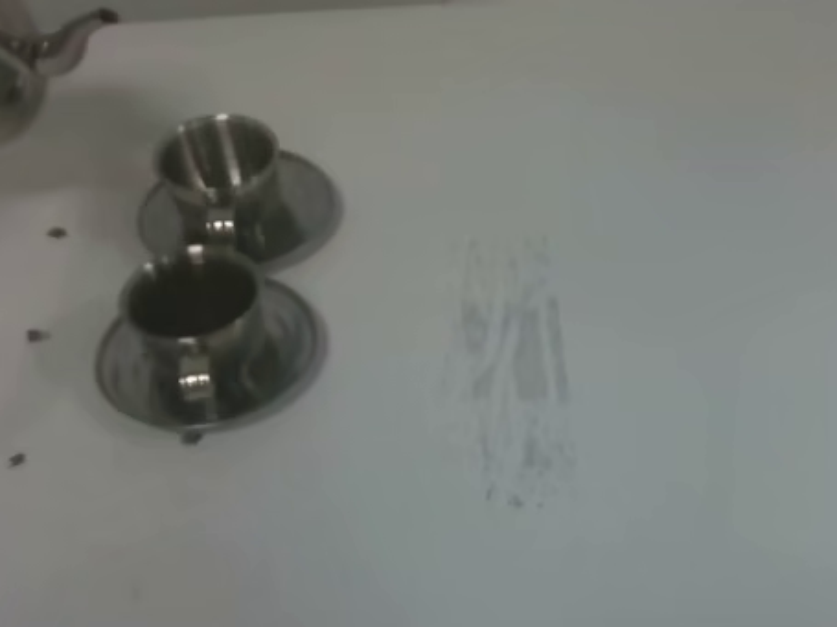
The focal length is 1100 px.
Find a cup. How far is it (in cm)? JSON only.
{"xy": [194, 298], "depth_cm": 47.0}
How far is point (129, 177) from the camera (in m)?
0.576
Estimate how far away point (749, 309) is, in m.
0.518
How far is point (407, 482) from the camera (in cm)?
45.1
